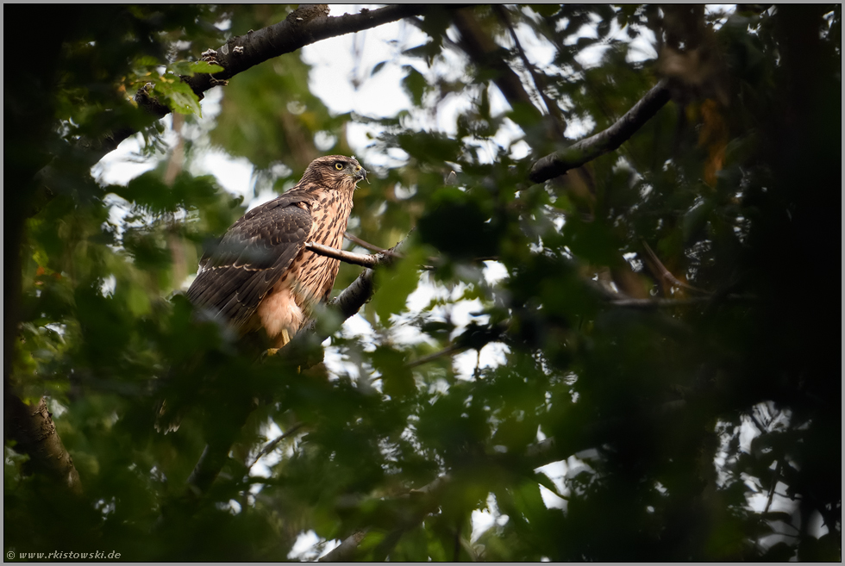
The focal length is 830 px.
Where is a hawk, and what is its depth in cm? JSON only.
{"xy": [280, 255], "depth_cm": 162.8}
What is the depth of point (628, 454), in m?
0.648
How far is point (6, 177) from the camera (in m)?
0.681
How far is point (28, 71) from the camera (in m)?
0.705
